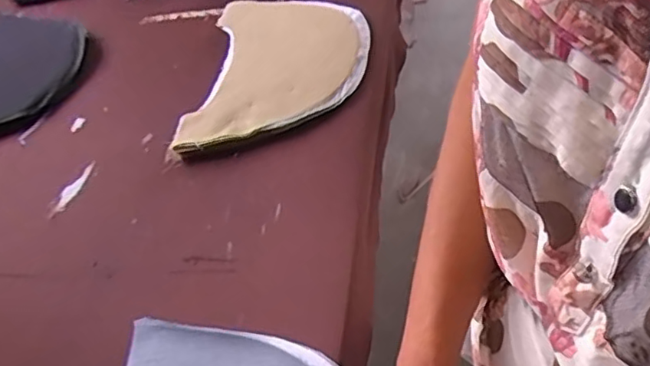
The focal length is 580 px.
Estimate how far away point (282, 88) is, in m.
0.714
